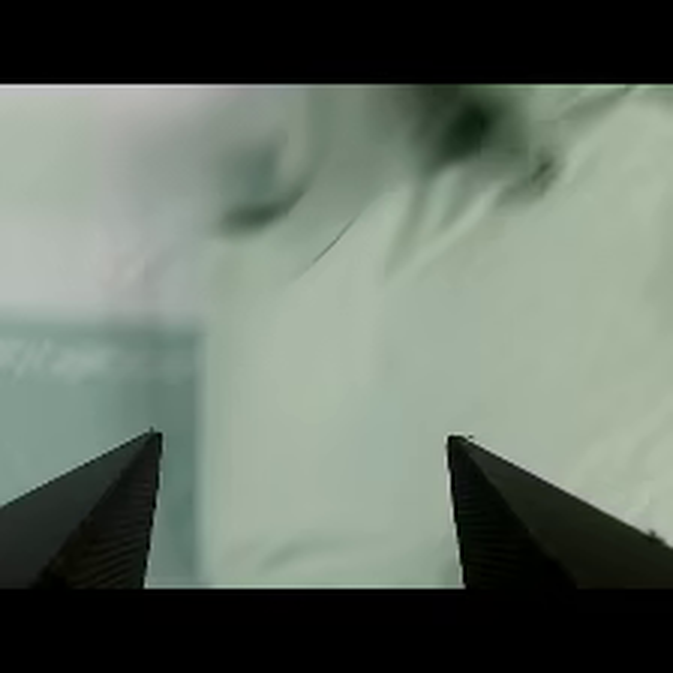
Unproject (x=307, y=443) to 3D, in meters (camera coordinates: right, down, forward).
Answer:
(-0.003, 0.043, 0.326)

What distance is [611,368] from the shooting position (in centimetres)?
39.5

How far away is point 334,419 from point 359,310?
51 millimetres

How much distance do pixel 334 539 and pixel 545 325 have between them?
0.150 meters

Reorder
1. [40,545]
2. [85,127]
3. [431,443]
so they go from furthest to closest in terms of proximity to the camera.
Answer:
[431,443] → [85,127] → [40,545]

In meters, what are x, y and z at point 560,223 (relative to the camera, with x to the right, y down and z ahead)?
(0.119, -0.060, 0.350)

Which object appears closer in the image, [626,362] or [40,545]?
[40,545]

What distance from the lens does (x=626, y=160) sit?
0.356 meters

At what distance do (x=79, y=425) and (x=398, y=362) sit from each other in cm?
14.2

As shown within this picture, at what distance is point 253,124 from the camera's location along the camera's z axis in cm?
27.5

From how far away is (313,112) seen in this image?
0.928 ft

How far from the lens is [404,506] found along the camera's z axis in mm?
361

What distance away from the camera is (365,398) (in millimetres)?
332

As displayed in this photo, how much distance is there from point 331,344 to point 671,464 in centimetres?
25.8

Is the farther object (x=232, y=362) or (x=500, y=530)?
(x=232, y=362)

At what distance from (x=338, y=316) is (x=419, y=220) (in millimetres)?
55

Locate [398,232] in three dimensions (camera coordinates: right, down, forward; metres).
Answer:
(0.037, -0.050, 0.314)

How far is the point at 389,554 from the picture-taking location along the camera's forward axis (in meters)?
0.367

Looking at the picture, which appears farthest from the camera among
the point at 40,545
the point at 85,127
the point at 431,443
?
the point at 431,443

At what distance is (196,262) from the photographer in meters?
0.280

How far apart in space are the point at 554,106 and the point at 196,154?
0.169m

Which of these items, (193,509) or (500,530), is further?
(193,509)

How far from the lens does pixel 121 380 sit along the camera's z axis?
0.279 meters
